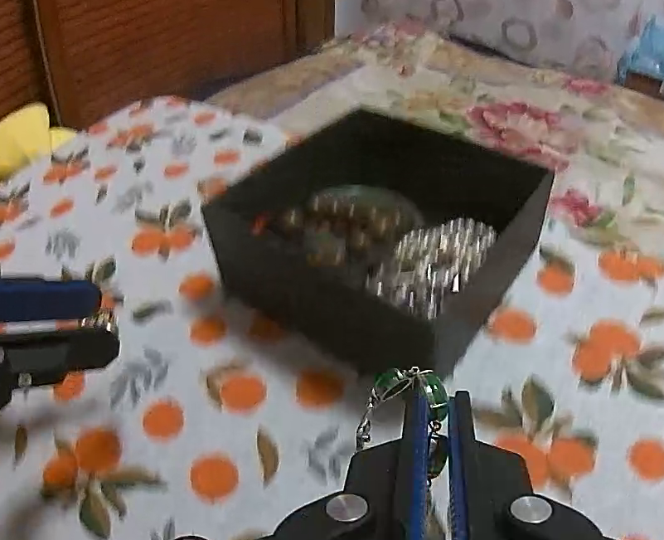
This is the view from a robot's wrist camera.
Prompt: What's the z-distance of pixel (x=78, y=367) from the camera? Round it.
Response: 17 cm

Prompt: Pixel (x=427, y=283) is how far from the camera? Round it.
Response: 22 cm

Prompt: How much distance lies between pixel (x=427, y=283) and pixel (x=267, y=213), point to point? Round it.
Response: 10 cm

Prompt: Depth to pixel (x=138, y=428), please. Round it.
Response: 22 cm

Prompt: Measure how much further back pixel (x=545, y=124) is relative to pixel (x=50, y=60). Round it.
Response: 24 cm

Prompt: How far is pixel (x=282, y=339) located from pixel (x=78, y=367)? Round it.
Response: 11 cm

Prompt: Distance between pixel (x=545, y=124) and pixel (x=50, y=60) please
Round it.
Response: 103 cm

